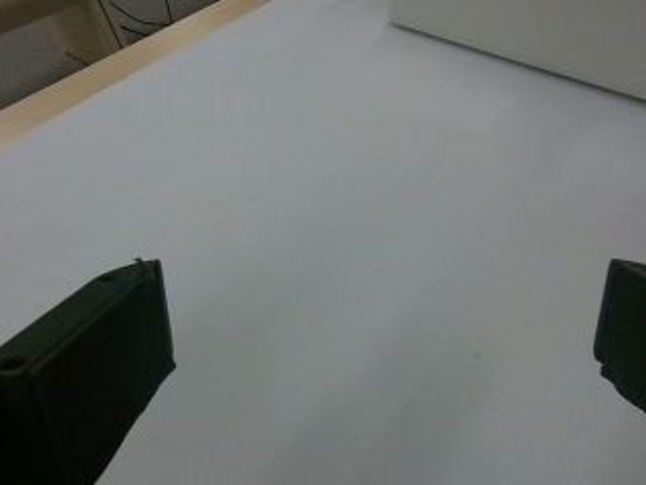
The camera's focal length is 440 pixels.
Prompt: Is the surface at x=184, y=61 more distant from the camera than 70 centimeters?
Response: No.

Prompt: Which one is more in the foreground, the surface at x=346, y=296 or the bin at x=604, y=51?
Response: The surface at x=346, y=296.

